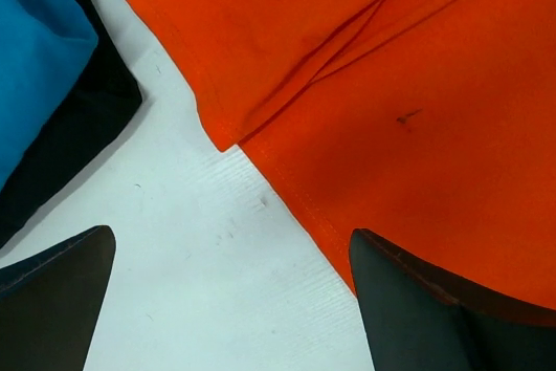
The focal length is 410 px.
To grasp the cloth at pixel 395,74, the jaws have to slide right.
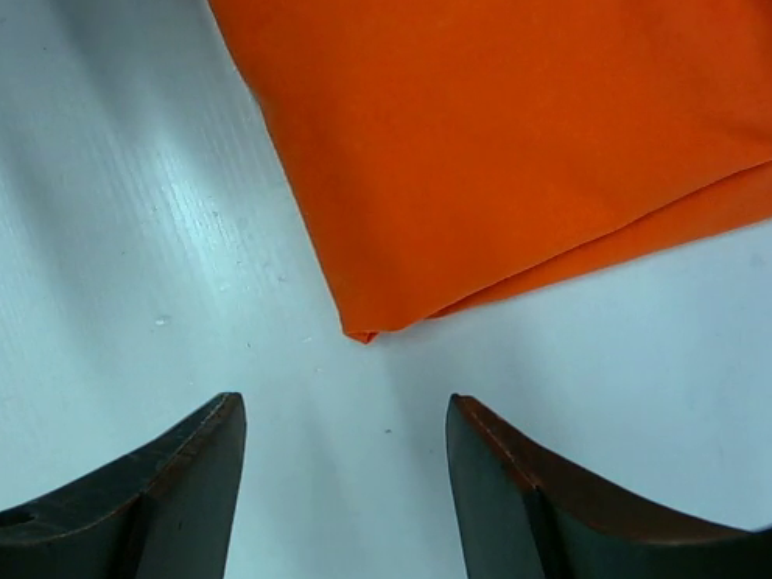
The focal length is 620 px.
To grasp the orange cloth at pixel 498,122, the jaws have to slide right.
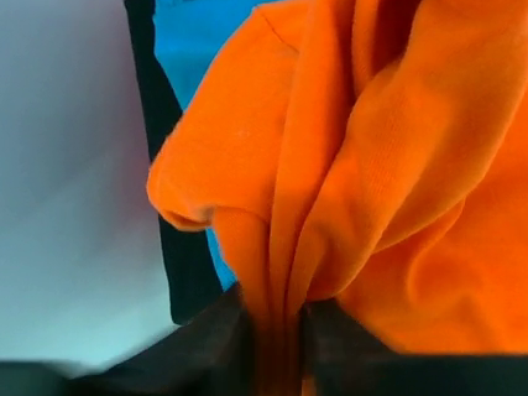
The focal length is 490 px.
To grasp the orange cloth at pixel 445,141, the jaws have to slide right.
